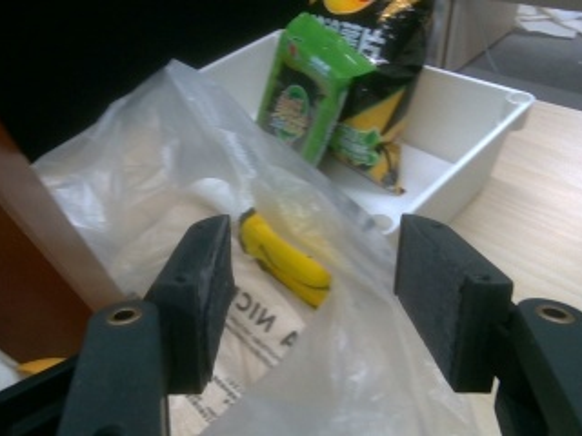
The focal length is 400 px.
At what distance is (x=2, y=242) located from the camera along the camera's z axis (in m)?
0.15

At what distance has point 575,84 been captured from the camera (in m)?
1.56

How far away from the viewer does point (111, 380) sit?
51mm

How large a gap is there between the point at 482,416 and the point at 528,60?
191.4cm

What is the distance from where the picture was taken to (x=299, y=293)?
294 millimetres

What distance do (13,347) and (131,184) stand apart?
0.383 feet

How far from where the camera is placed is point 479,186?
0.33 meters

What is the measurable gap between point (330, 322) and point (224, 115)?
0.353 ft

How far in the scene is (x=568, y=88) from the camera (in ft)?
5.10

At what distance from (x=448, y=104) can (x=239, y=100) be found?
0.761 ft

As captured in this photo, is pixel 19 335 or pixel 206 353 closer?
pixel 206 353

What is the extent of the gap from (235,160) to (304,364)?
0.298 ft

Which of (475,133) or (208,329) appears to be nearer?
(208,329)

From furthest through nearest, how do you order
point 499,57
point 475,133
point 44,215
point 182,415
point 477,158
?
point 499,57
point 475,133
point 477,158
point 182,415
point 44,215

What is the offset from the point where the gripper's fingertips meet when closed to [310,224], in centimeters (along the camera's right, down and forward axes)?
(0.2, -0.4, 4.4)

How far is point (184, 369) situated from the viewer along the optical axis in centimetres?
7.2

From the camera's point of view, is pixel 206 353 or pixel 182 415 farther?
pixel 182 415

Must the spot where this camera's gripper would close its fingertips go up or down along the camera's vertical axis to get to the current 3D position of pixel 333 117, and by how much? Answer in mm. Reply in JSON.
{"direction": "up", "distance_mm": 86}

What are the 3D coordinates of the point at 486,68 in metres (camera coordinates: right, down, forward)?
(0.843, -0.649, 1.725)

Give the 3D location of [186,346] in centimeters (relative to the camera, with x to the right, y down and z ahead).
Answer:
(-1.9, 2.3, 7.1)

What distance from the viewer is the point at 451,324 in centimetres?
7.7

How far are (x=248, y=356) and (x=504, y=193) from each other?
10.12 inches

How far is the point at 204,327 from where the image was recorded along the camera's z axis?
7.4cm

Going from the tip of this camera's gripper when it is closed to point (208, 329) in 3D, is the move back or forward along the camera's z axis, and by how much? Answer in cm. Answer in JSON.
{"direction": "back", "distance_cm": 3.8}

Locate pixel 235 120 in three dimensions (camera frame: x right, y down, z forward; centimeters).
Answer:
(-2.7, -4.7, 19.0)

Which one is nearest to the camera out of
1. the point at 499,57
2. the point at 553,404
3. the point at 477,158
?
the point at 553,404

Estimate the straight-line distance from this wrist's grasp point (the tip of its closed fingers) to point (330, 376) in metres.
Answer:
0.07
